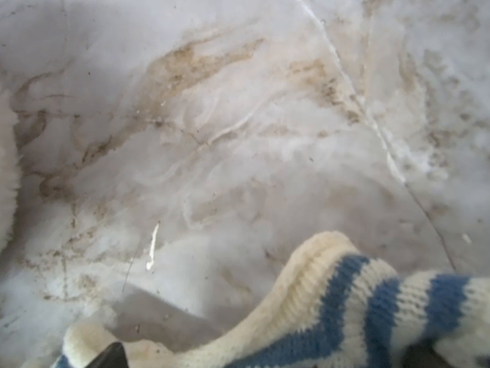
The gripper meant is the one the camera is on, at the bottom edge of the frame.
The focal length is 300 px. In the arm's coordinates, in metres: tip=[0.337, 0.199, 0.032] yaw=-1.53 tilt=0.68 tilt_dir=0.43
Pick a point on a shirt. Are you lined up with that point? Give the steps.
Shirt: pixel (354, 316)
Going straight down, the gripper lands at: (266, 354)
Gap right in the image ≈ 0.028 m
Gap up in the image ≈ 0.013 m
Image right, in the arm's axes = (cos(yaw), sin(yaw)) = (cos(-1.53), sin(-1.53)) = (0.041, -0.999)
Image up, in the arm's axes = (-sin(yaw), cos(yaw)) = (0.999, 0.041)
Move = gap right × image right + gap up × image up = 0.028 × (0.041, -0.999) + 0.013 × (0.999, 0.041) = (0.014, -0.027) m
New position = tip + move = (0.337, 0.199) + (0.014, -0.027) = (0.351, 0.172) m
Length of the move = √(0.014² + (-0.027)²) = 0.030 m
Lined up (within 0.02 m)? 0.030 ≥ 0.02, so no
